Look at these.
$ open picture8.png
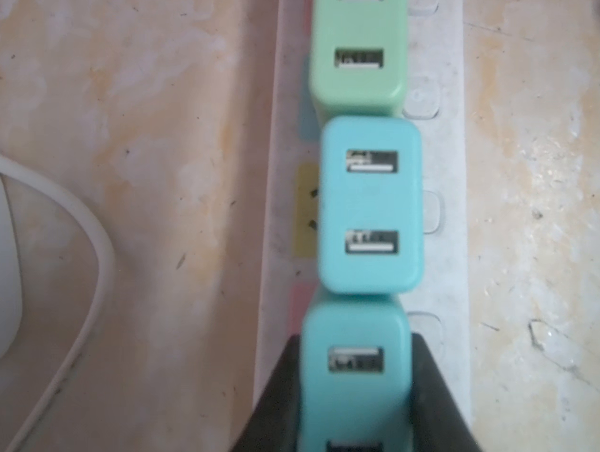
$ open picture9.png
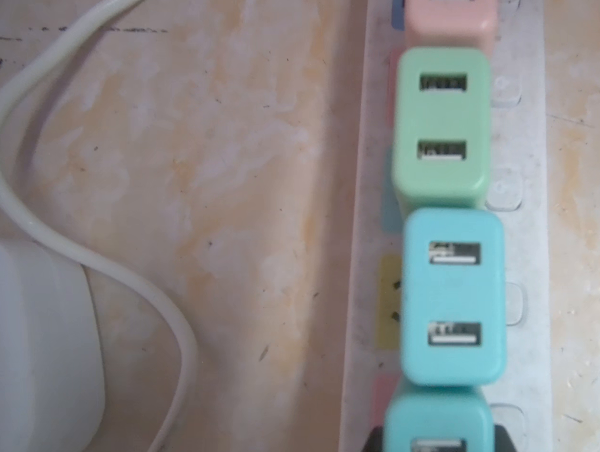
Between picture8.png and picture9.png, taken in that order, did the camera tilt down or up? Up
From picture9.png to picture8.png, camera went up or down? Down
